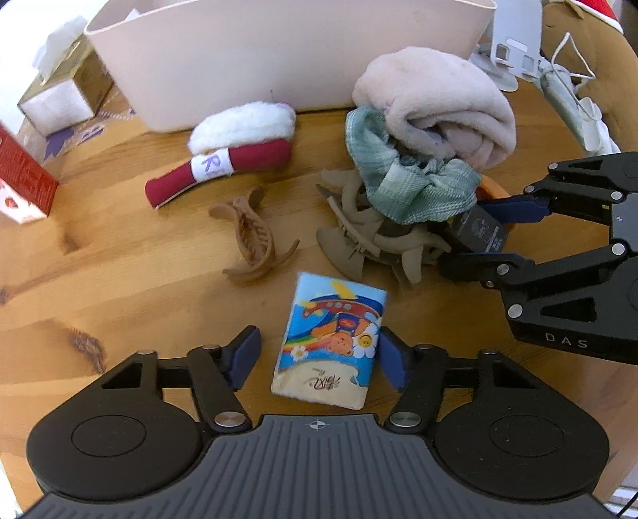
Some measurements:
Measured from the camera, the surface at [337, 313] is 15 cm away.
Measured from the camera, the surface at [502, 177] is 19 cm away.
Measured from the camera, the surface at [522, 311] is 11 cm away.
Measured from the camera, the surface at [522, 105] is 22 cm away.
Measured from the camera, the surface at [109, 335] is 16 cm away.
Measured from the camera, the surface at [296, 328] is 15 cm away.
